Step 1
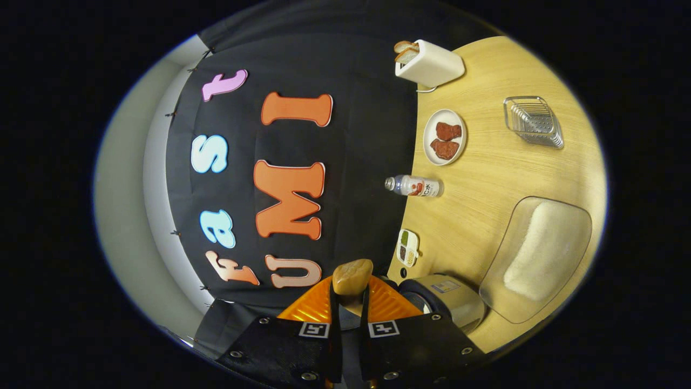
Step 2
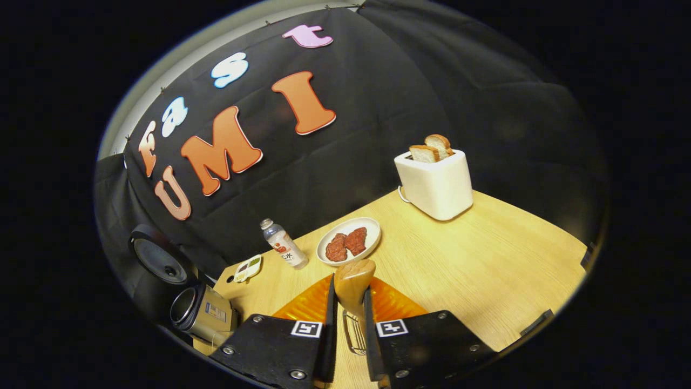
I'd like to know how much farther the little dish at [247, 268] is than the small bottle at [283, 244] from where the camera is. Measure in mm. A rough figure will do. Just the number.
135
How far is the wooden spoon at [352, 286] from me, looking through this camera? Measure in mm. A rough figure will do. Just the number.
109
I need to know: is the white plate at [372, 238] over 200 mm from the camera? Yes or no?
yes
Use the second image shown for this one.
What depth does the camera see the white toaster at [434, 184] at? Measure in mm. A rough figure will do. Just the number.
302
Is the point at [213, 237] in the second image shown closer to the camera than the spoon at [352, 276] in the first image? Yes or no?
no
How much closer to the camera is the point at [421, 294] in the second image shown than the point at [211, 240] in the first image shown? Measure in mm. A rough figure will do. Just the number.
451
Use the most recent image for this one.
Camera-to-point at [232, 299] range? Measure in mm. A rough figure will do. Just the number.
409
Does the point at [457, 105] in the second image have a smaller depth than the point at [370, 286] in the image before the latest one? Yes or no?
no
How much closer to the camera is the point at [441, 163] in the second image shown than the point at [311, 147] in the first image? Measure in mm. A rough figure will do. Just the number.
329
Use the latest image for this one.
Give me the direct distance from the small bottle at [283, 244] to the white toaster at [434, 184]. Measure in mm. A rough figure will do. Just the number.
398
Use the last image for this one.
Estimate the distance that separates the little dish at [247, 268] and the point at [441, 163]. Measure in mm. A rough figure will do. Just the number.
755
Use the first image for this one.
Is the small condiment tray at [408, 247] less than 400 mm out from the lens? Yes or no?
no
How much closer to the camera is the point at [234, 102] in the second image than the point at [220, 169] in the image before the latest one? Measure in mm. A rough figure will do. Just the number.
120
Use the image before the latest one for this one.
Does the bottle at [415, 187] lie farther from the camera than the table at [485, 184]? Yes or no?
yes
